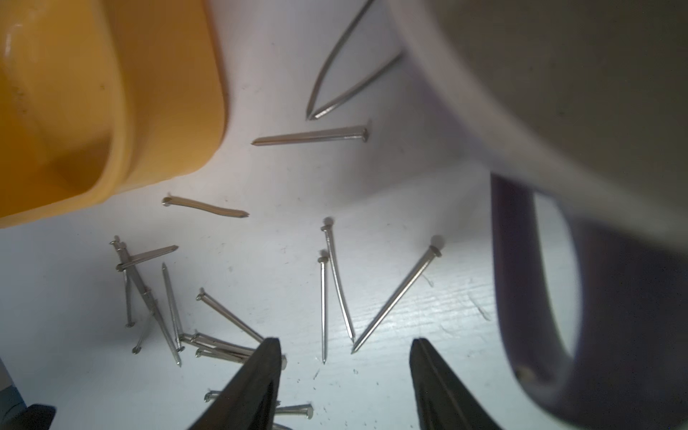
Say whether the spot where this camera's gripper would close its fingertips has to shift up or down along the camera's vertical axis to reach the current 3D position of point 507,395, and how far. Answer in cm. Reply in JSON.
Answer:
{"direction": "down", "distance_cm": 4.5}

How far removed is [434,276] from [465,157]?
2.43 inches

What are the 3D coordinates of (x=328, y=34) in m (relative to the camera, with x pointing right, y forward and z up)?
(-0.009, 0.127, 0.088)

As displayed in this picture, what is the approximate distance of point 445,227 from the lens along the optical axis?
128 millimetres

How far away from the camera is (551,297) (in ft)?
0.390

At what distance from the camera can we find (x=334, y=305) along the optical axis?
16.0 cm

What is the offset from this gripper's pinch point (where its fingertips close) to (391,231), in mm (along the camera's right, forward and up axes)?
(26, 43, 40)

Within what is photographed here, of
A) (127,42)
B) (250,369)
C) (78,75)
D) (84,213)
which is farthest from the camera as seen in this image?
(84,213)

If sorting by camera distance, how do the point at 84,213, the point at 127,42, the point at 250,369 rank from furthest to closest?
1. the point at 84,213
2. the point at 127,42
3. the point at 250,369

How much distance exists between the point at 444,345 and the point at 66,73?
1.115ft

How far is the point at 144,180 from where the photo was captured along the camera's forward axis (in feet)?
0.423

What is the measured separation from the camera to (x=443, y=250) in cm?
13.1

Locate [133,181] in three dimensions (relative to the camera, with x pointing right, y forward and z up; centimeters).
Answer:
(-10.7, 12.2, 1.5)

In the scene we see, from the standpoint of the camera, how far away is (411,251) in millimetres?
136

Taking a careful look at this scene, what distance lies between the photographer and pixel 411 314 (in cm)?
14.4

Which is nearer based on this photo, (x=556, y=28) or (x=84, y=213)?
(x=556, y=28)

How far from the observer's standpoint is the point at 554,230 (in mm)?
113

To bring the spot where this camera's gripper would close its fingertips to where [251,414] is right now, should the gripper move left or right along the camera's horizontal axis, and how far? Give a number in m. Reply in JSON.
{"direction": "left", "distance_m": 0.027}

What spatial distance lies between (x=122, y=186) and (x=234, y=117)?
0.231 feet

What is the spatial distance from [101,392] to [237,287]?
0.285 metres

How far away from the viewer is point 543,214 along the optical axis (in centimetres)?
11.3

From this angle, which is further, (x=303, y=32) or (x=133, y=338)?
(x=133, y=338)

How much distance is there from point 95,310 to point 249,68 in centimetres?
30.1

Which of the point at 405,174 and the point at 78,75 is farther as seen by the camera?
the point at 78,75

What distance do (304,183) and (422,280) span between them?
0.290ft

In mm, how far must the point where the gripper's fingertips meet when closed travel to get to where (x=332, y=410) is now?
121

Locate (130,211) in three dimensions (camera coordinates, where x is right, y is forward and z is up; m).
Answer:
(-0.185, 0.209, 0.001)
